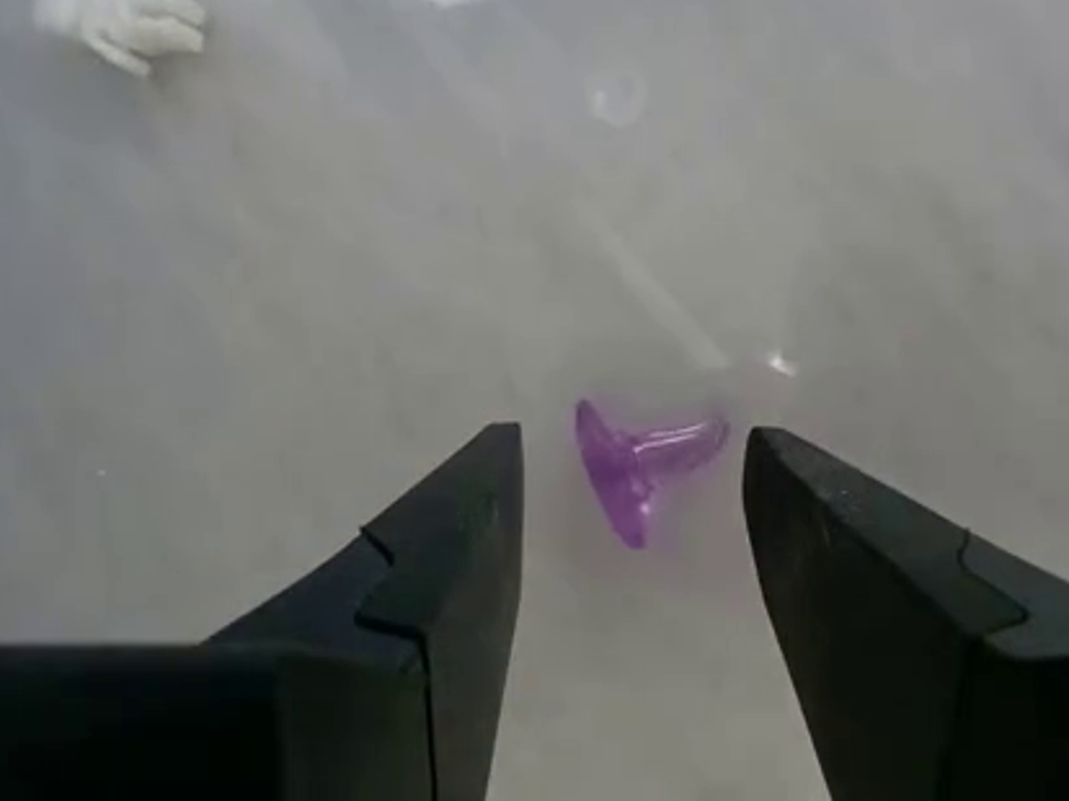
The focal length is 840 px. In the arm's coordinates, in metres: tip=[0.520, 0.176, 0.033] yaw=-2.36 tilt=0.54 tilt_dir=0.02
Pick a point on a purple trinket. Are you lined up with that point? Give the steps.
Purple trinket: at (641, 463)
Spot straight below the gripper: (708, 454)
Gap right in the picture ≈ -0.011 m
Gap up in the picture ≈ -0.002 m
Picture right, in the arm's axes = (cos(yaw), sin(yaw)) = (cos(-2.36), sin(-2.36)) = (-0.710, -0.704)
Picture up, in the arm's axes = (-sin(yaw), cos(yaw)) = (0.704, -0.710)
Move = gap right × picture right + gap up × picture up = -0.011 × (-0.710, -0.704) + (-0.002) × (0.704, -0.710) = (0.006, 0.009) m
New position = tip + move = (0.520, 0.176) + (0.006, 0.009) = (0.526, 0.185) m
Distance to move = √(0.006² + 0.009²) = 0.011 m
Lined up (within 0.02 m)? 0.011 < 0.02, so yes
